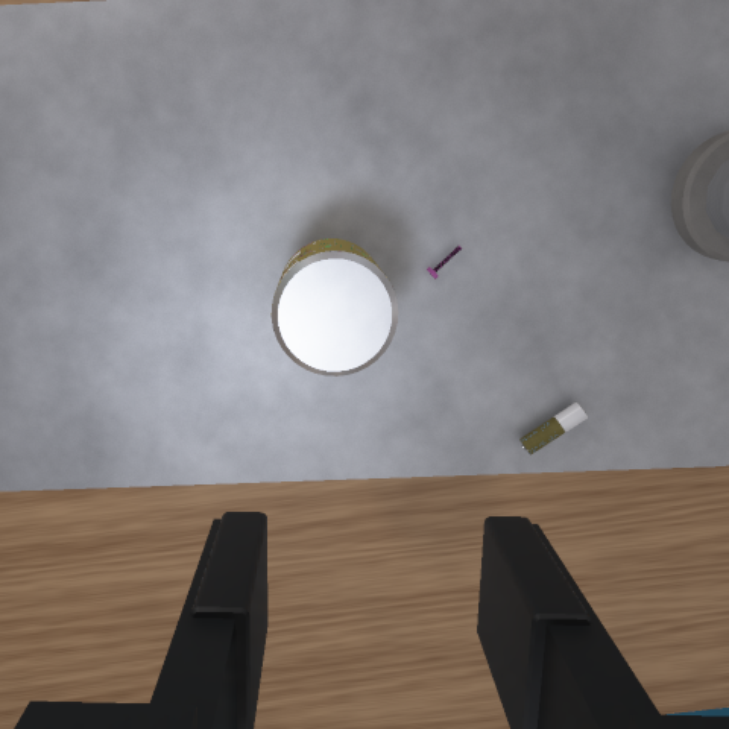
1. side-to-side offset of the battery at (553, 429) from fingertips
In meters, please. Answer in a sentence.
The TCP must translate sideways to align with the battery at (553, 429), by 0.158 m right.
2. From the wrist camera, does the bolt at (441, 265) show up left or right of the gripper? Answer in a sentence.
Relative to the end effector, the bolt at (441, 265) falls on the right.
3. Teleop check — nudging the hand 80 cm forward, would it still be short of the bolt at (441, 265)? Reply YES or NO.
NO
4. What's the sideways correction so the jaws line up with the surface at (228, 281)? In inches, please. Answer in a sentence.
The arm's lateral step to align the jaws with the surface at (228, 281) is 3.1 in left.
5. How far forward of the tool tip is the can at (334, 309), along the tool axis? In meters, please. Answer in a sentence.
Counting only the direction the gripper points, the can at (334, 309) is ahead of the jaw tips by 0.293 m.
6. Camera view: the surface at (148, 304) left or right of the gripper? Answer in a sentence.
With respect to the fingers, the surface at (148, 304) is located on the left.
